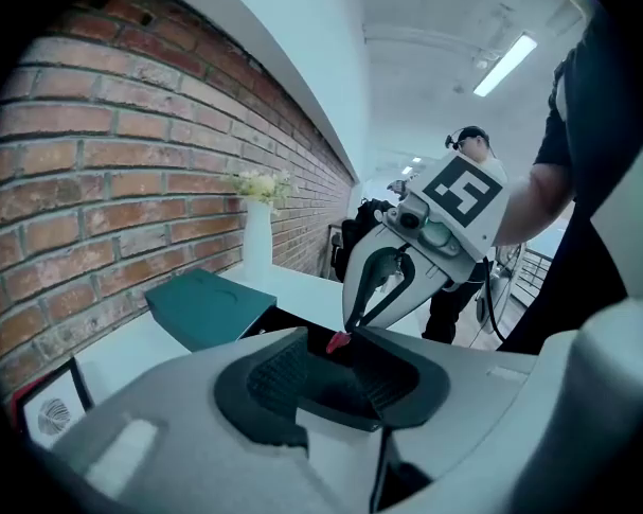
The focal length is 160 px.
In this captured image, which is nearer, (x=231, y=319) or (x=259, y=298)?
(x=231, y=319)

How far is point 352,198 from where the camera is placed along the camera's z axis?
9.058 feet

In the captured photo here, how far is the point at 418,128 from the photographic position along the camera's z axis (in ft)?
6.325

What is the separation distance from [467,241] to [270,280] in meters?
0.488

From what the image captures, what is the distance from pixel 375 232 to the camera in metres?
0.164

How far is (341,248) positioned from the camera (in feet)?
4.811

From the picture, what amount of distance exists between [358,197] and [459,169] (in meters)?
2.896

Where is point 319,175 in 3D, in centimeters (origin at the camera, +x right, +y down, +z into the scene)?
(-1.8, -61.4, 111.6)

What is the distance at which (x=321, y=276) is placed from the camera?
1.888 meters

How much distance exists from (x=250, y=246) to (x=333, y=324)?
311 mm

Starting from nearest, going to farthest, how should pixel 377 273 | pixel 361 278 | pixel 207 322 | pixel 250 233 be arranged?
1. pixel 361 278
2. pixel 377 273
3. pixel 207 322
4. pixel 250 233

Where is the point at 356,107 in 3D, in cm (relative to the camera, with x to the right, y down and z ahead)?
(30.2, -132.0, 106.8)

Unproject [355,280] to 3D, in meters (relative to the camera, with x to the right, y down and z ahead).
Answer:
(0.034, 0.023, 0.156)

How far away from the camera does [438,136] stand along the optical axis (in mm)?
1853

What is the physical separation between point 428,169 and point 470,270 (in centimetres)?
10.2

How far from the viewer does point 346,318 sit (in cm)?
14.5

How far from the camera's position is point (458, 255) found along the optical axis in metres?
0.119

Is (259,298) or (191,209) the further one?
(191,209)

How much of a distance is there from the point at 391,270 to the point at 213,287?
332 millimetres

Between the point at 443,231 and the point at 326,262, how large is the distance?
1717 millimetres

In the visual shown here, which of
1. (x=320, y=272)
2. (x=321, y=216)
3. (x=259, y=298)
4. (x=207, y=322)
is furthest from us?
(x=320, y=272)

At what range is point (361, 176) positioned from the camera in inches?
96.38

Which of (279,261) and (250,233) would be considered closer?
(250,233)
